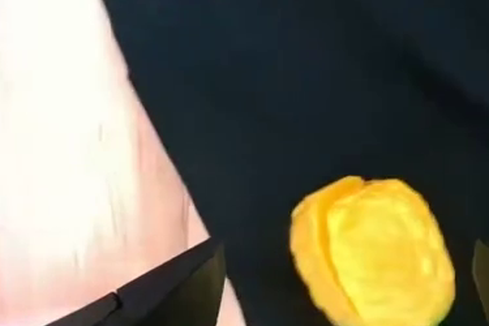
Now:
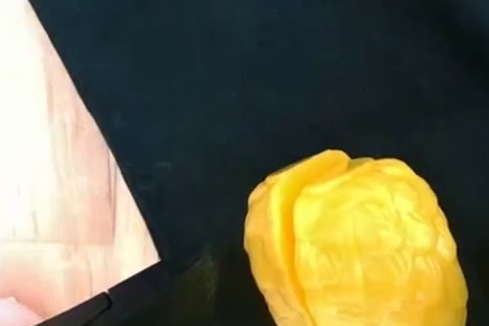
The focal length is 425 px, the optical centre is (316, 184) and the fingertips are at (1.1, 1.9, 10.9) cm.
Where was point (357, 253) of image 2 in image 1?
[373, 245]
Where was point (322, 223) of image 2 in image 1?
[347, 225]
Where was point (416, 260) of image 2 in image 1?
[415, 248]
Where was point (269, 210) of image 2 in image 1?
[309, 219]
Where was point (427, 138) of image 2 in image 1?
[420, 165]
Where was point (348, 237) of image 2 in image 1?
[366, 234]
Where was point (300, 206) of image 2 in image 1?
[331, 214]
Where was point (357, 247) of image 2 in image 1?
[373, 241]
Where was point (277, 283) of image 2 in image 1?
[315, 268]
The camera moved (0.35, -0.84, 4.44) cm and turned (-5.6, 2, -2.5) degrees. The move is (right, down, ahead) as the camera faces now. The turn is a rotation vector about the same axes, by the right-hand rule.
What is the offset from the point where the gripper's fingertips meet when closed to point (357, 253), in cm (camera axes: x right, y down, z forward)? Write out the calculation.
In image 1: (373, 245)
Lens distortion: small
Corrected for the turn = (373, 245) rotated by (5.6, -2, 2.5) degrees = (356, 205)
Disparity in y = 205 - 253 = -48 px
Pixels from centre = 205 - 184 = 21 px
Depth = (focal length * move down - pixels from centre * move ahead) / disparity = (425 * (-0.84) - 21 * 4.44) / (-48) = (-357 - 93.24) / (-48) = -450.24 / (-48) = 9.4 cm
Right of the camera = (x - centre x) * depth / focal length = (357 - 316) * 9.4 / 425 = 0.9 cm
Down from the camera = (y - centre y) * depth / focal length = (253 - 184) * 9.4 / 425 = 1.5 cm
Offset = (right, down, depth) - fingertips = (0.9, 1.5, 9.4) - (1.1, 1.9, 10.9) = (-0.2, -0.4, -1.5) cm
Would the fingertips close on that exact spot? yes
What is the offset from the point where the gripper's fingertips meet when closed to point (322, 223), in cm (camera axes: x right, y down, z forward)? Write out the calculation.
In image 1: (347, 225)
Lens distortion: small
Corrected for the turn = (347, 225) rotated by (5.6, -2, 2.5) degrees = (331, 184)
Disparity in y = 184 - 223 = -39 px
Pixels from centre = 184 - 184 = 0 px
Depth = (focal length * move down - pixels from centre * move ahead) / disparity = (425 * (-0.84) - 0 * 4.44) / (-39) = (-357 - 0) / (-39) = -357 / (-39) = 9.2 cm
Right of the camera = (x - centre x) * depth / focal length = (322 - 316) * 9.2 / 425 = 0.1 cm
Down from the camera = (y - centre y) * depth / focal length = (223 - 184) * 9.2 / 425 = 0.8 cm
Offset = (right, down, depth) - fingertips = (0.1, 0.8, 9.2) - (1.1, 1.9, 10.9) = (-1.0, -1.1, -1.7) cm
Would the fingertips close on that exact spot? maybe
